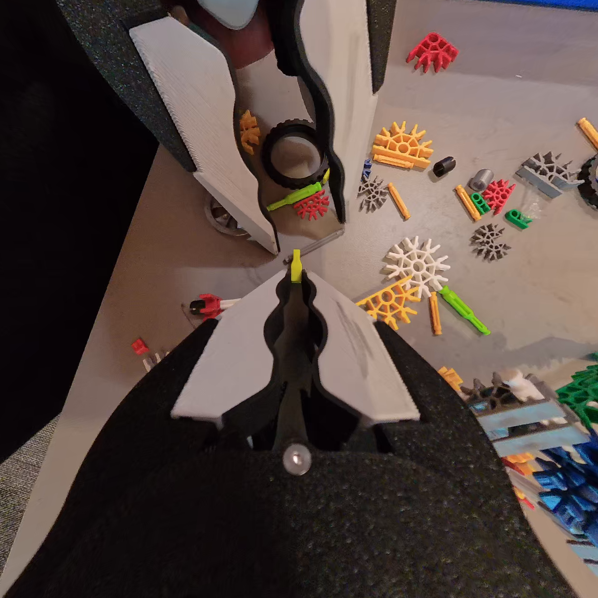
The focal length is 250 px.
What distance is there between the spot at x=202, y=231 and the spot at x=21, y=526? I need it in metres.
0.194 metres.
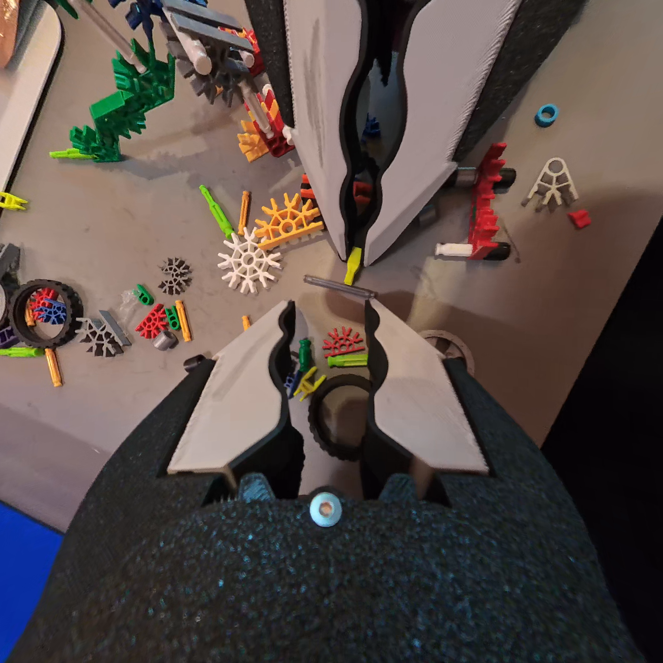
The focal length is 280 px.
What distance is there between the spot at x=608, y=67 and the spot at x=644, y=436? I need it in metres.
0.178 metres.
